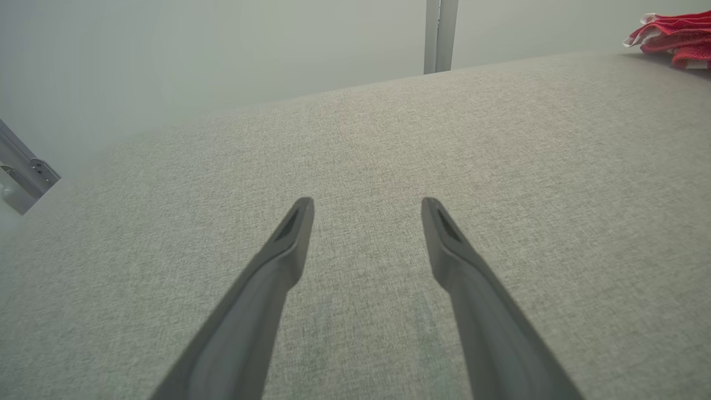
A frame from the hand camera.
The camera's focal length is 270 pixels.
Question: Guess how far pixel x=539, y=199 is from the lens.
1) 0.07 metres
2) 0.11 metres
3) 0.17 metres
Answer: 3) 0.17 metres

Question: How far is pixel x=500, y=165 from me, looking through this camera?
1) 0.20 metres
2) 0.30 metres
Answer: 1) 0.20 metres

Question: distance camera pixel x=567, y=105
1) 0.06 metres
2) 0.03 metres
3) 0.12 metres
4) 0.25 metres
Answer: 4) 0.25 metres

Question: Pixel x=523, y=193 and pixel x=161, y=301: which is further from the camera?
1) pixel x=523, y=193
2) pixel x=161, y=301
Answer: 1) pixel x=523, y=193

